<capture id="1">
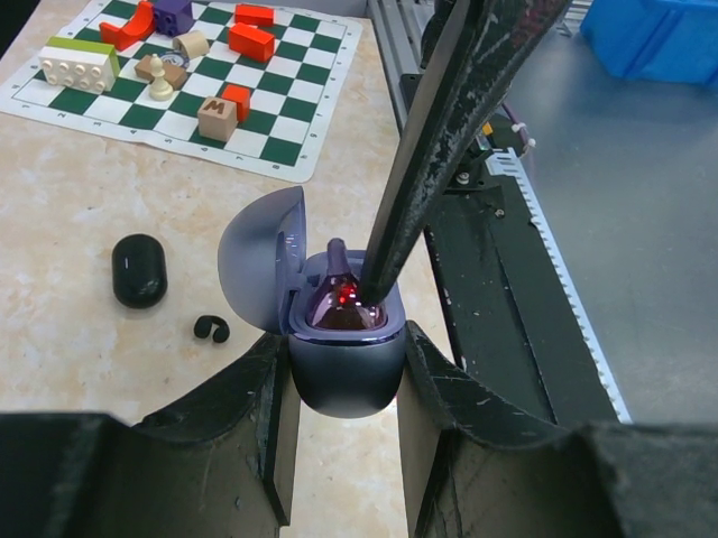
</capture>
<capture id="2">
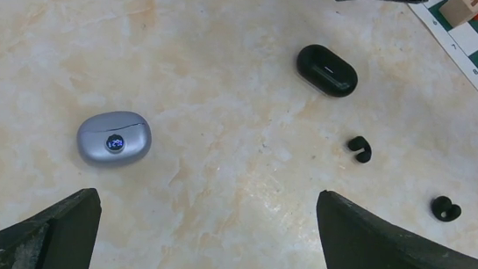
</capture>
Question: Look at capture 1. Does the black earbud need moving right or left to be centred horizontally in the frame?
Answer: Right

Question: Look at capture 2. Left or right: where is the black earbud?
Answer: Right

